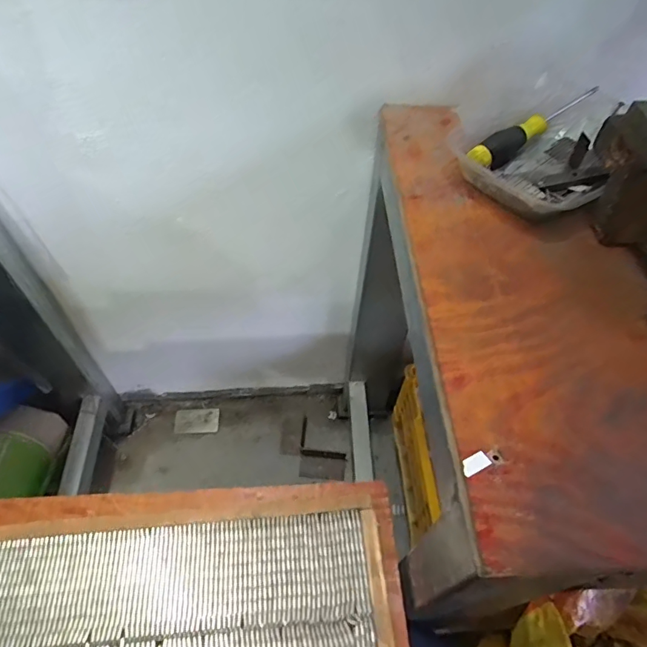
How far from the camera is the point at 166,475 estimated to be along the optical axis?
103.7 centimetres

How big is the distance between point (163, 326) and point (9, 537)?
533 mm

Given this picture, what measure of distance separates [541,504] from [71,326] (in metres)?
0.86

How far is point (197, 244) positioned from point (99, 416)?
497 mm

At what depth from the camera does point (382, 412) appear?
1.18 meters

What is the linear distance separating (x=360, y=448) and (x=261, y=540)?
1.692ft

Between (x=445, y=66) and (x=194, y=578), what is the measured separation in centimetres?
58.2

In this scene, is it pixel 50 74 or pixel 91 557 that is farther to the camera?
pixel 50 74

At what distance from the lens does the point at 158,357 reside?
1.00m

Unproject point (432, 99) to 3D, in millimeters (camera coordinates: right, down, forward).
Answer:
(126, -258, 537)

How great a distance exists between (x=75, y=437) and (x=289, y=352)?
0.46 m

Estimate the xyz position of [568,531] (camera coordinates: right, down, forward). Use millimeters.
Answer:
(145, 123, 275)

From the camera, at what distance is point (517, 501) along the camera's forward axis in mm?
284

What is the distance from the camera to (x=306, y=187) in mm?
668

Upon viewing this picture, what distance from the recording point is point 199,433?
1.10m

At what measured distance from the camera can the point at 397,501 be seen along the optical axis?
99.9 centimetres

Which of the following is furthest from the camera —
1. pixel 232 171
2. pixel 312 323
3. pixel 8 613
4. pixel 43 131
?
pixel 312 323

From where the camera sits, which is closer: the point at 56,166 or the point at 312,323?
the point at 56,166

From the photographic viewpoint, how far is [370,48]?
539 millimetres

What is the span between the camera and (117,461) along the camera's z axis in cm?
103.0

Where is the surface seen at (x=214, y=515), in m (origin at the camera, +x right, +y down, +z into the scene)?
(-0.104, 0.184, 0.445)

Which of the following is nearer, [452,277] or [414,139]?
[452,277]

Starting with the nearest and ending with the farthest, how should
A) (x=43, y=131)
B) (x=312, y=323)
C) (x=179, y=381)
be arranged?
(x=43, y=131) < (x=312, y=323) < (x=179, y=381)
